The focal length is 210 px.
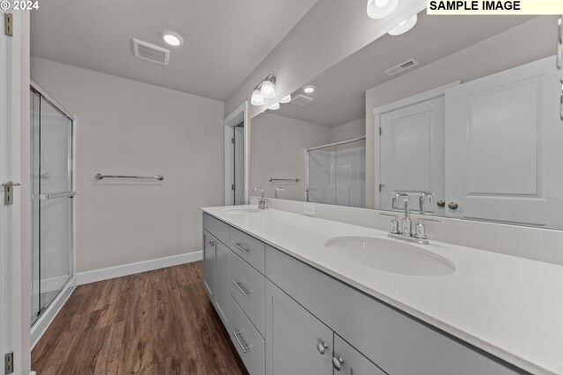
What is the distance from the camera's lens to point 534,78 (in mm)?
640

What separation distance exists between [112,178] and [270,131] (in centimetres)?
194

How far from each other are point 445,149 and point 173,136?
2.91m

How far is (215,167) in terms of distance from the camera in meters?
3.13

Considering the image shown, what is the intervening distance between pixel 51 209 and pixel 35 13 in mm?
1526

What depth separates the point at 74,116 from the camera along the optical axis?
2207 mm

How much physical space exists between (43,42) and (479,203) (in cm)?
330

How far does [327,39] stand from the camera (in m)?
1.40

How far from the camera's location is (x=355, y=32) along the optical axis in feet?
3.95

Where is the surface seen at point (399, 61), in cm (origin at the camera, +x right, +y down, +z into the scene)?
(55, -59, 100)

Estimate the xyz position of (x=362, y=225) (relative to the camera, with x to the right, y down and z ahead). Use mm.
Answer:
(446, 210, 1178)

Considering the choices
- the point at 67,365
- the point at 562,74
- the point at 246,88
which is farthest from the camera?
the point at 246,88

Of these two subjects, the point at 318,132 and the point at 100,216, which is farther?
the point at 100,216

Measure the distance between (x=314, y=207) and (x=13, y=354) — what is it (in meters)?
1.68

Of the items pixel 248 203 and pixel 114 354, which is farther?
pixel 248 203

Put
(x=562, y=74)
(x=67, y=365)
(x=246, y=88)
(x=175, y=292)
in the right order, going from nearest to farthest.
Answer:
(x=562, y=74), (x=67, y=365), (x=175, y=292), (x=246, y=88)

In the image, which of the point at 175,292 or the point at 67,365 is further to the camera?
the point at 175,292

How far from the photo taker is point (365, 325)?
0.51 meters

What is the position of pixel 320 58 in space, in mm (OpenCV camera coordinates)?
(270, -892, 1468)

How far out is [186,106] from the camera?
291 centimetres

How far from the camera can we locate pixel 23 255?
1025mm

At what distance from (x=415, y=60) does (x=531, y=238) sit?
791 mm

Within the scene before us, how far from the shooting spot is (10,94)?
0.95 metres
